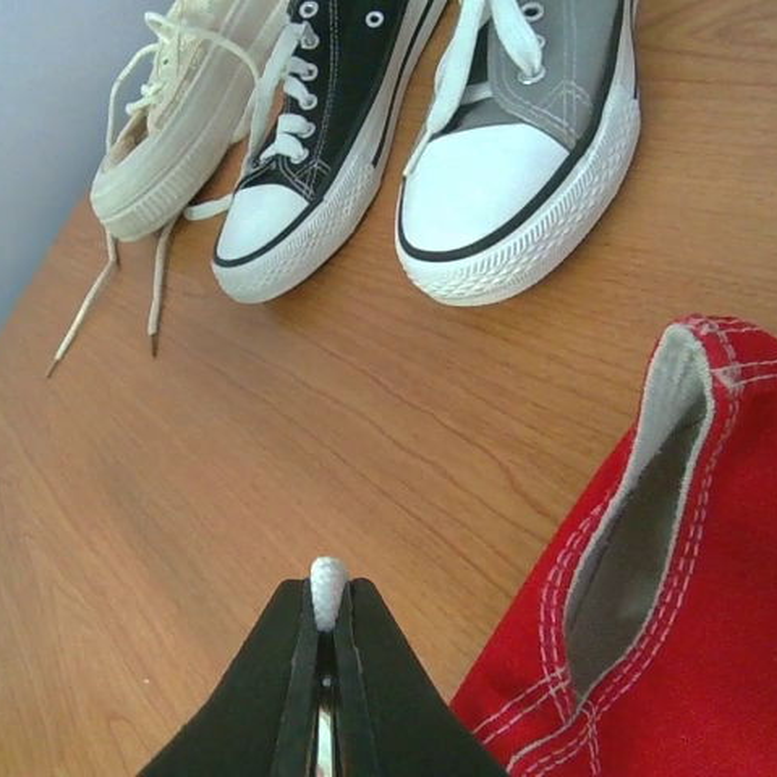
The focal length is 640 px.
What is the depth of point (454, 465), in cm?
23.2
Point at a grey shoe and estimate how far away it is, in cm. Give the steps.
Pixel: (520, 161)
Endpoints: (429, 116), (622, 178)
Apparent span = sqrt((622 - 429)**2 + (178 - 116)**2) = 203 px
True span ~ 7.2 cm
Depth = focal length * true span / apparent span = 640 * 7.2 / 203 = 22.7 cm
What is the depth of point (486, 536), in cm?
21.3
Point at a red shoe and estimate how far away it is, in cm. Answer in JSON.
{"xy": [664, 646], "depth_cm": 13.6}
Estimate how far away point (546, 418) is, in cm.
21.5
